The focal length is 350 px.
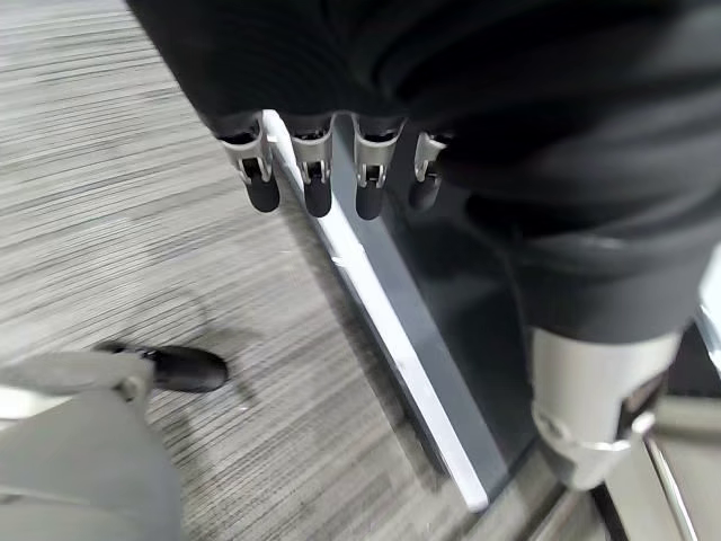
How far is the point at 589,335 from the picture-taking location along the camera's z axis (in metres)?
0.057

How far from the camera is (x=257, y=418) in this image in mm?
594

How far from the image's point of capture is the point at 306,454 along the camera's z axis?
619 millimetres

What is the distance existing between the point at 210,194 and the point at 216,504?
0.508 metres

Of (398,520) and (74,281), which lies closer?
(74,281)

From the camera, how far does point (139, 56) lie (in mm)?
614

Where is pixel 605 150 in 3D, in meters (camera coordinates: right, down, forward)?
(0.030, -0.018, 0.045)

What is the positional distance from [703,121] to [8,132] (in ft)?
2.544

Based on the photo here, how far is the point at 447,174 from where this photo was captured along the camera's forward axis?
6.8 cm

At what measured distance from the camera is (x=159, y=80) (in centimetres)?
62.1

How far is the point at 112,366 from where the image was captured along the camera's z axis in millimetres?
308

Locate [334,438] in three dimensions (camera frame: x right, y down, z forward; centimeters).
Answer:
(-6.2, 27.0, 64.4)

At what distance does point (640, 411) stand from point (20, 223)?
715 mm

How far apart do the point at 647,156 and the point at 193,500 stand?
667 mm

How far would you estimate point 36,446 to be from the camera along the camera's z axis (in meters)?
0.180

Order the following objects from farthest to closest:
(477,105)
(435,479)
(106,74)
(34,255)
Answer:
(435,479), (106,74), (34,255), (477,105)

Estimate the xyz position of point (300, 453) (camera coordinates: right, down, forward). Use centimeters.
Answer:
(-11.8, 28.2, 61.4)

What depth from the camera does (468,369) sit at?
0.608 metres

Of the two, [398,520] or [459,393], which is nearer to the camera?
[459,393]

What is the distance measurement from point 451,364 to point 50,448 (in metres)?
0.513

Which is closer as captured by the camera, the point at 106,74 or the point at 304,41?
the point at 304,41

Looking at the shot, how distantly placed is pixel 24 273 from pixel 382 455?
2.110 feet

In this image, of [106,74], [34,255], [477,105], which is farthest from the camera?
[106,74]
